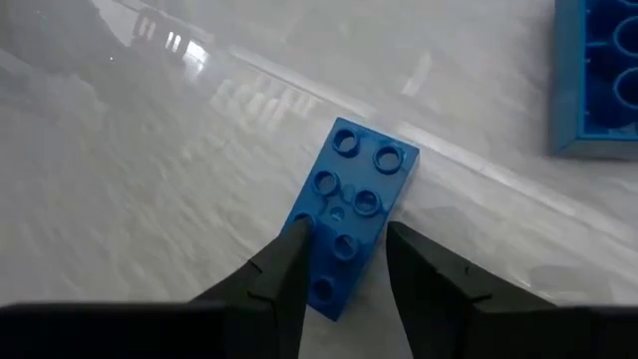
Prompt: Is the gripper lined up with the long blue block located at [362, 169] to within 40 mm? Write 1 for yes and 0 for no.
Response: 1

Prompt: From where this photo was taken, how far away is the long blue block located at [362, 169]?
Response: Approximately 109 mm

